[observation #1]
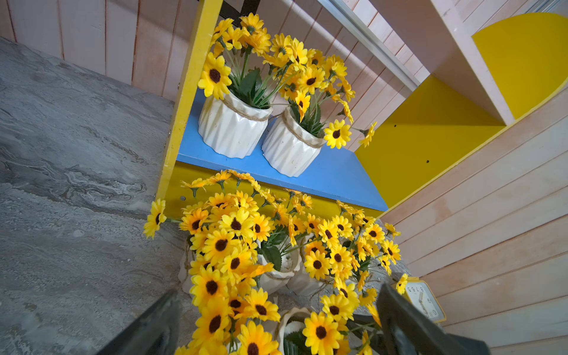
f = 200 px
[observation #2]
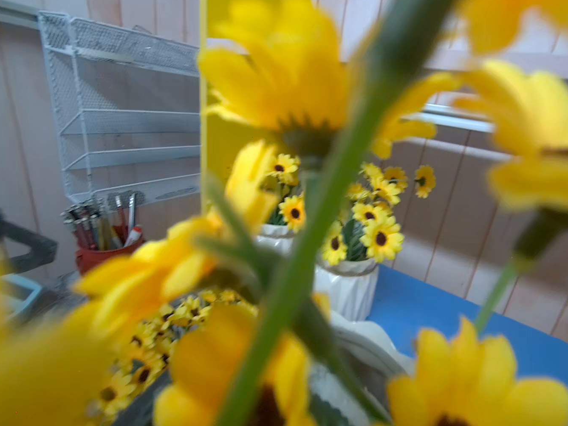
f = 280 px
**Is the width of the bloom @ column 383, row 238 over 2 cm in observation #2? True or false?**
true

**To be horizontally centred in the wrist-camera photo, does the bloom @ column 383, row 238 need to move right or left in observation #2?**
left

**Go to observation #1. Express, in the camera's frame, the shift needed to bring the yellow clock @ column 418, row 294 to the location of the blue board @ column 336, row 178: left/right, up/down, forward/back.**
25.6 cm to the left, 29.6 cm up and 10.3 cm back

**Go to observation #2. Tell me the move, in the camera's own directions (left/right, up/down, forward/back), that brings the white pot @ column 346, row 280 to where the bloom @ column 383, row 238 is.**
2.6 cm to the right, 4.7 cm up and 5.6 cm back

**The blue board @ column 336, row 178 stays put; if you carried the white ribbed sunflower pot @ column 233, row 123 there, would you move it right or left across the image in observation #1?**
right

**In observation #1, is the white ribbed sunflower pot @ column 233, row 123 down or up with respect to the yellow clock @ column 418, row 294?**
up

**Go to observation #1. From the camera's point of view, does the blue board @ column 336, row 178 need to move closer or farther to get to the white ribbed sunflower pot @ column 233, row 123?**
closer

